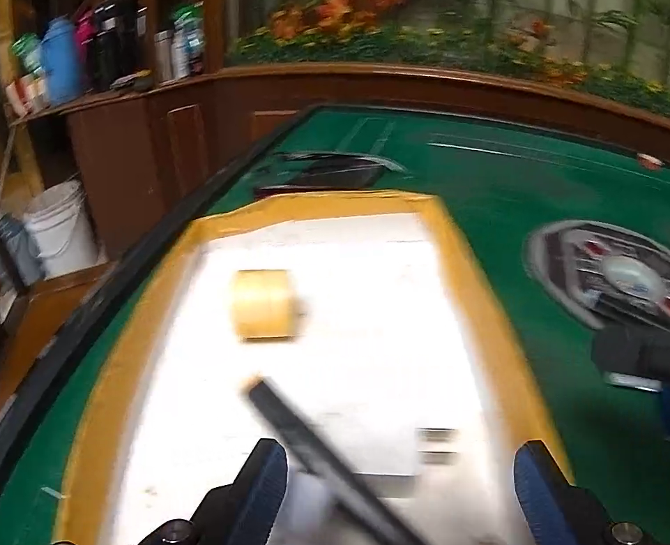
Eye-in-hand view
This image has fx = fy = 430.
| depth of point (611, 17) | 97.3 centimeters |
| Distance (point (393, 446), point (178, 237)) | 26.9 centimeters |
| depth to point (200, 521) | 7.5 centimeters |
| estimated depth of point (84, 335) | 24.8 centimeters |
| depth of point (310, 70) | 122.6 centimeters |
